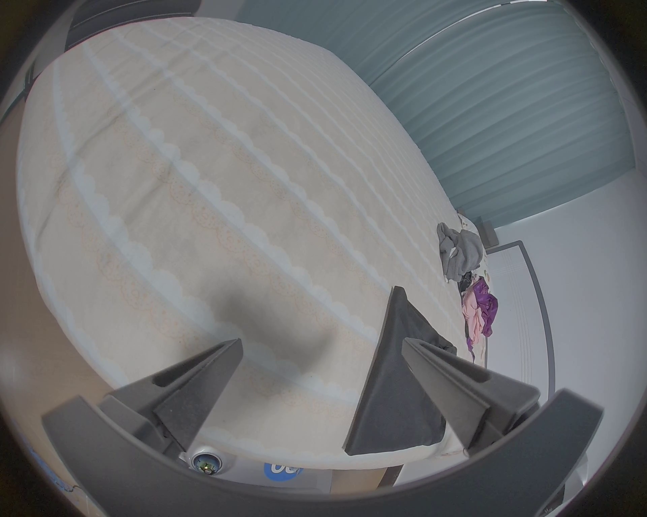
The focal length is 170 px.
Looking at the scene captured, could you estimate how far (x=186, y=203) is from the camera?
11.3 cm

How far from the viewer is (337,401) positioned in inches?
5.77

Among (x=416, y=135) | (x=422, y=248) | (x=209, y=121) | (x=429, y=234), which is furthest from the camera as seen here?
(x=416, y=135)

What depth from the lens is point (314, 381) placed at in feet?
0.461

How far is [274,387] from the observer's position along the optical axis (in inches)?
4.64

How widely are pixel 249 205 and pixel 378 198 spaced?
0.779 feet

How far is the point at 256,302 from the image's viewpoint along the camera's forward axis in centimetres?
13.2

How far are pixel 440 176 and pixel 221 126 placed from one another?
5.553ft

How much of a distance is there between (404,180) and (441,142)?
117.1cm

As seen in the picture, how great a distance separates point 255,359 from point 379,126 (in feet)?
2.309

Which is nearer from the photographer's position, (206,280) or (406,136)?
(206,280)

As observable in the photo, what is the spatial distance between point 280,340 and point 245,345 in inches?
1.15

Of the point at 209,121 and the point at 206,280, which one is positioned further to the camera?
the point at 209,121

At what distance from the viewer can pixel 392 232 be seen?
30.2 cm

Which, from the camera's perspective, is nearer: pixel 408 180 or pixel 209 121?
pixel 209 121

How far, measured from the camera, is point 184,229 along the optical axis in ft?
0.359

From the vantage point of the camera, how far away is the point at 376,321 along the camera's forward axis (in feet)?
0.704

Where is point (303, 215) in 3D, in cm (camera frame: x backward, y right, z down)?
(-18.6, -2.1, -4.7)

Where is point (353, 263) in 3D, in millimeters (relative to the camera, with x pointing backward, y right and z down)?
(-215, 38, 6)

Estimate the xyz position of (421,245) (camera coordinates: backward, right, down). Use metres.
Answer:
(-0.383, 0.235, -0.031)

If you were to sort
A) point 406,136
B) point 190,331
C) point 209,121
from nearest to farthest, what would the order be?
point 190,331, point 209,121, point 406,136

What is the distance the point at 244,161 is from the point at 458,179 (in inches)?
68.28

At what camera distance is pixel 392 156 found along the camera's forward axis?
45.5cm
